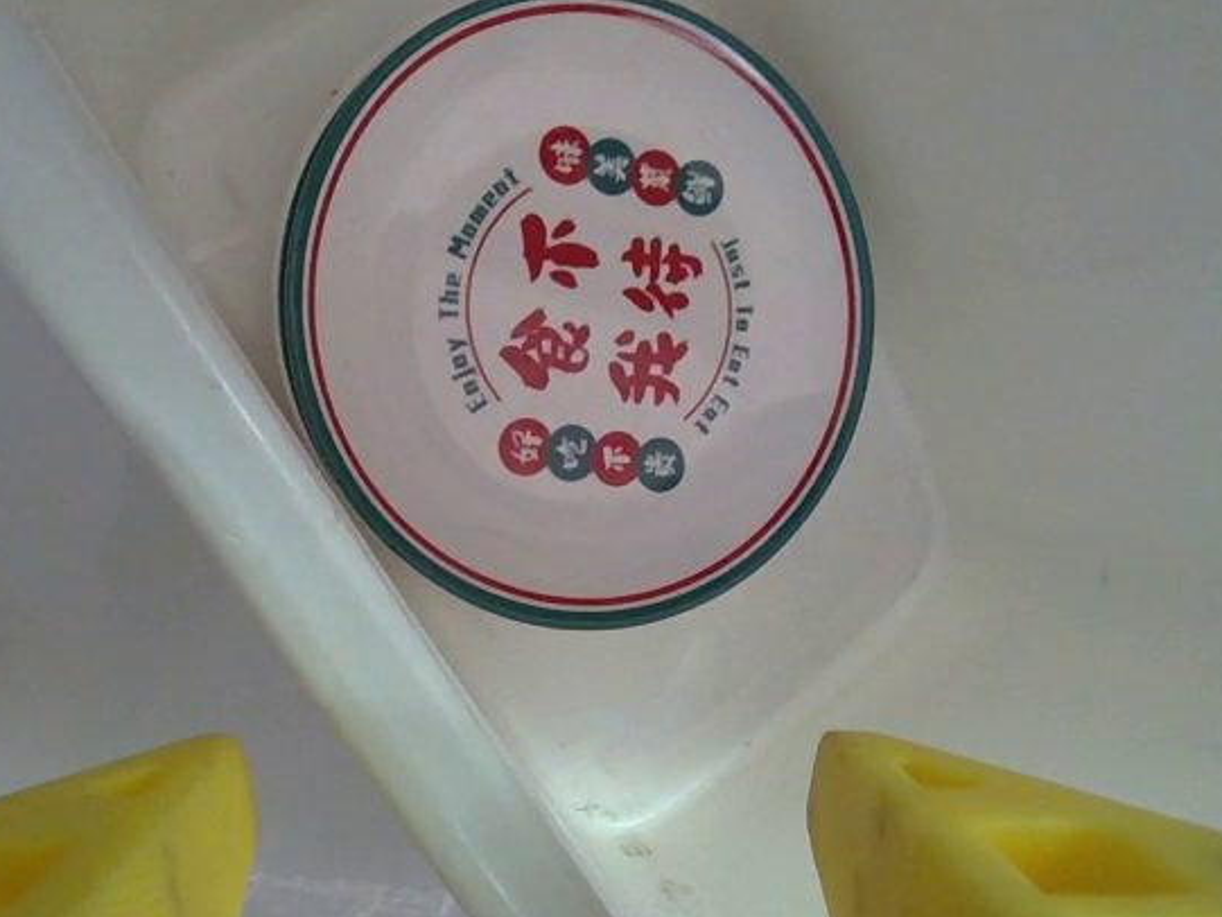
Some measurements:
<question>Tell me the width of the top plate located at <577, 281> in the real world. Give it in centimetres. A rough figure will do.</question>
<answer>The top plate located at <577, 281>: about 18 centimetres.</answer>
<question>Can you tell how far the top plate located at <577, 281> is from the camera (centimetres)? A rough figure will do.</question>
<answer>The depth is 26 centimetres.</answer>
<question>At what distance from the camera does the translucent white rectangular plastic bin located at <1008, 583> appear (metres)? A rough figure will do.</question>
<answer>It's roughly 0.32 metres from the lens.</answer>
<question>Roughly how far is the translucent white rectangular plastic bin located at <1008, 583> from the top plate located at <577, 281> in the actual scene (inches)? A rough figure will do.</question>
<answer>I'd say 8 inches.</answer>
